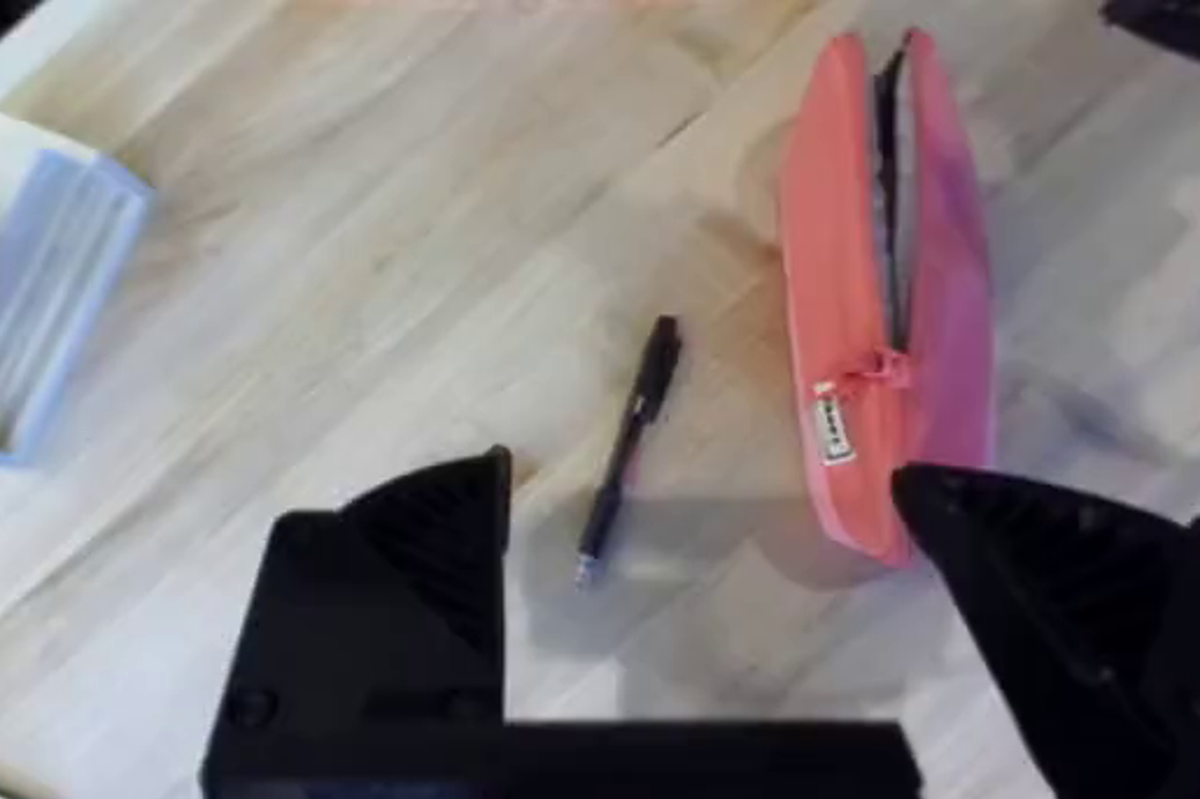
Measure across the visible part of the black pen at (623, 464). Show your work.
Actual size: about 14.2 cm
Edges: (584, 585), (673, 317)
Apparent size = sqrt((673 - 584)^2 + (585 - 317)^2) = 282 px
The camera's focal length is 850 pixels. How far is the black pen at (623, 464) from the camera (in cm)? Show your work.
Distance = focal length * actual size / apparent size = 850 * 14.2 / 282 = 42.8 cm
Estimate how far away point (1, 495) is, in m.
0.489
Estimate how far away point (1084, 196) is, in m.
0.417
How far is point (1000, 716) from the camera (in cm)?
38.0
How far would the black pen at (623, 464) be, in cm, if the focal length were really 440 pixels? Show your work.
Distance = focal length * actual size / apparent size = 440 * 14.2 / 282 = 22.2 cm
